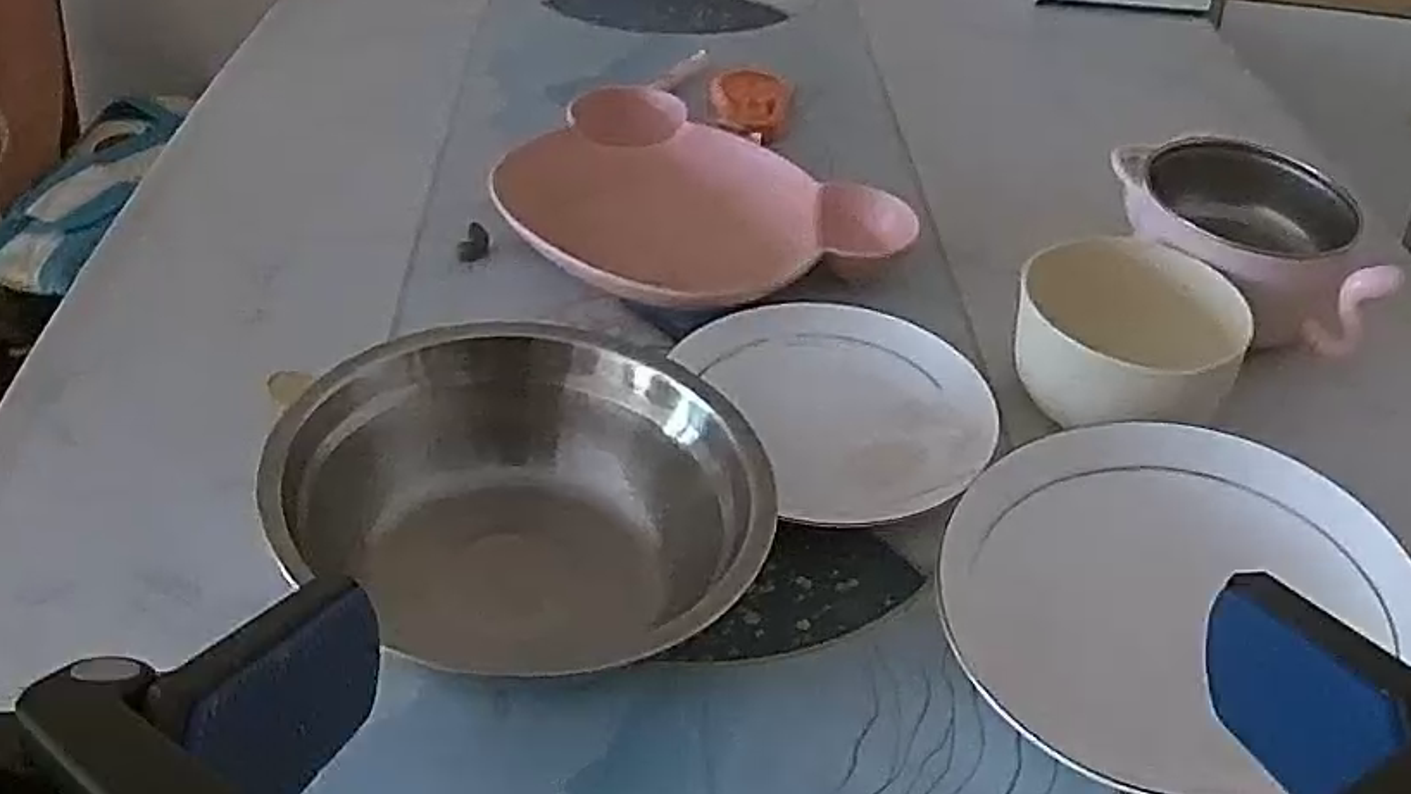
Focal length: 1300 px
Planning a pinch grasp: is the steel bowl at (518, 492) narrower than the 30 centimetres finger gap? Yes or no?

yes

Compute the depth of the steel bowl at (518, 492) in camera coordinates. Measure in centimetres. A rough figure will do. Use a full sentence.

The range from the camera to the steel bowl at (518, 492) is 52 centimetres.

